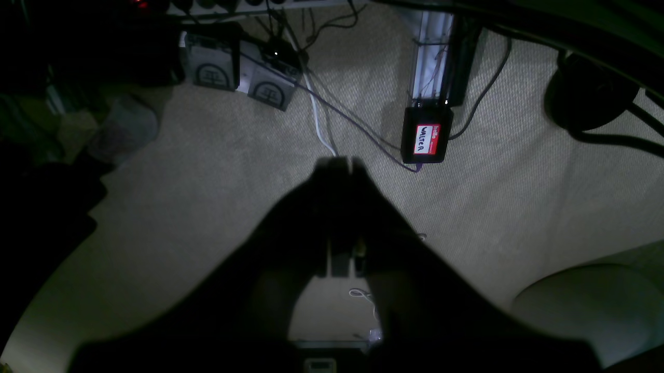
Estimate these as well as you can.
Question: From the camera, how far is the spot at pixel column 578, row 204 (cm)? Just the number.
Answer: 25.9

